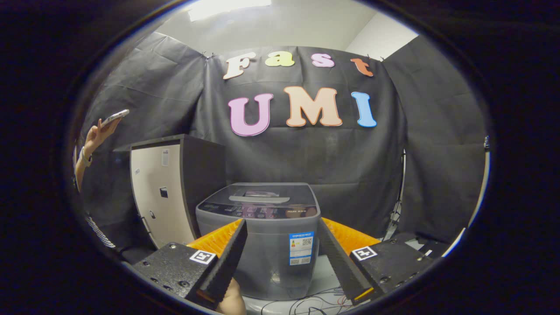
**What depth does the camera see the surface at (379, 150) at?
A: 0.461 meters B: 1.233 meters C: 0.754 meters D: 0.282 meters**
C

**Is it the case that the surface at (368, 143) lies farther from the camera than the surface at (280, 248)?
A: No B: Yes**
B

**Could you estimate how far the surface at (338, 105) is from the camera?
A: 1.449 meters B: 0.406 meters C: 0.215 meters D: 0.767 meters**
D

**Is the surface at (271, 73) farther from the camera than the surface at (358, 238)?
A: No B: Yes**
B

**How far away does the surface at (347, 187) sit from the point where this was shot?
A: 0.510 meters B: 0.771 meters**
B

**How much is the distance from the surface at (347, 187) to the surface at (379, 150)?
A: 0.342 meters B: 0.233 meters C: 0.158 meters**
A

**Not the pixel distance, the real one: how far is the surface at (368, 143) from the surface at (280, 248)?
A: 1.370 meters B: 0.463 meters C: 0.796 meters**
C

